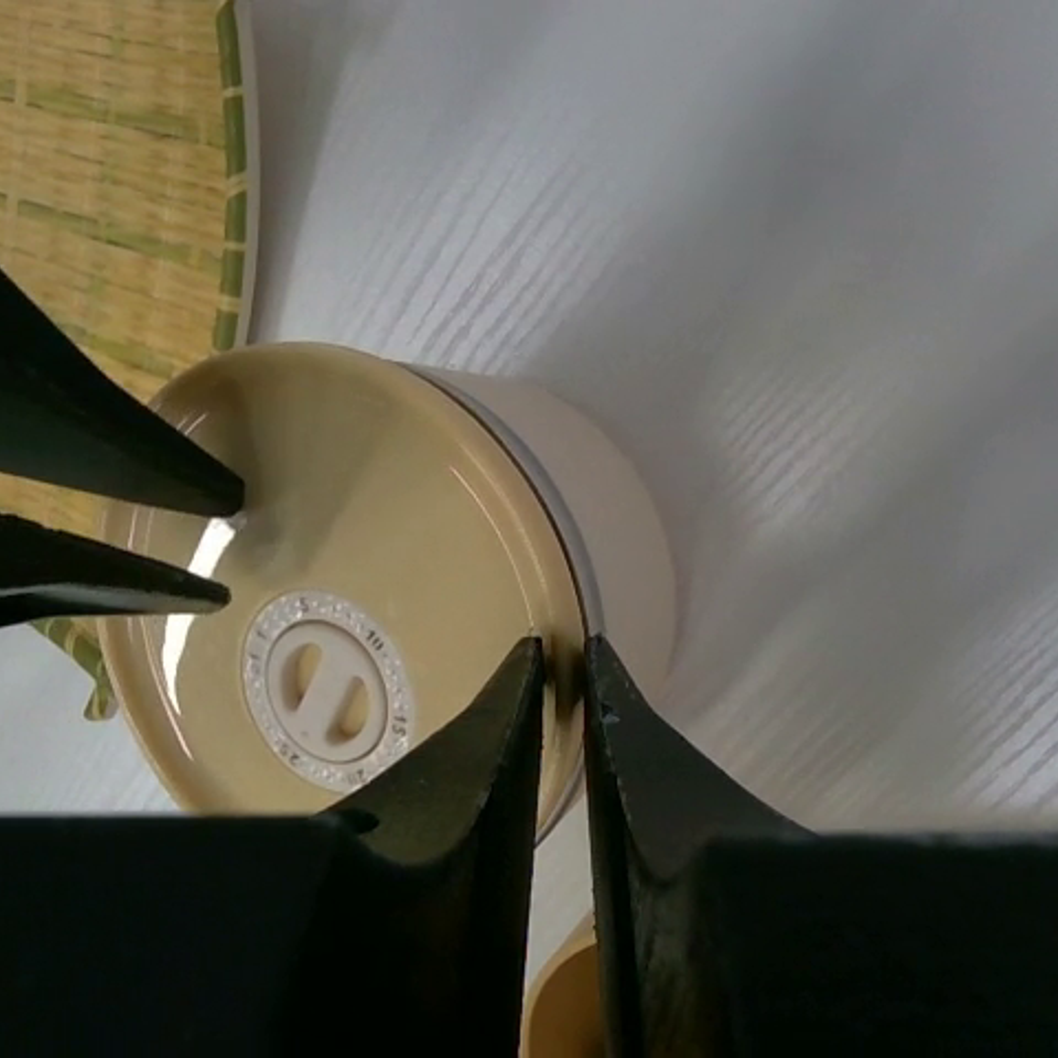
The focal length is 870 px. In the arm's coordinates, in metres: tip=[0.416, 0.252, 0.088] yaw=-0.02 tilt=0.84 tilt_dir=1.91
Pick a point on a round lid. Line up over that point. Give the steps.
Round lid: at (389, 556)
Going straight down, the gripper lands at: (638, 608)
Offset right in the image ≈ -0.032 m
Offset up in the image ≈ 0.015 m
Image right, in the arm's axes = (cos(yaw), sin(yaw)) = (cos(-0.02), sin(-0.02)) = (1.000, -0.020)
Image up, in the arm's axes = (-sin(yaw), cos(yaw)) = (0.020, 1.000)
Move = offset right × image right + offset up × image up = -0.032 × (1.000, -0.020) + 0.015 × (0.020, 1.000) = (-0.032, 0.016) m
Target = tip + move = (0.416, 0.252) + (-0.032, 0.016) = (0.384, 0.268) m
Distance to move = √((-0.032)² + 0.016²) = 0.036 m
Lined up already (within 0.02 m)? 0.036 ≥ 0.02, so no
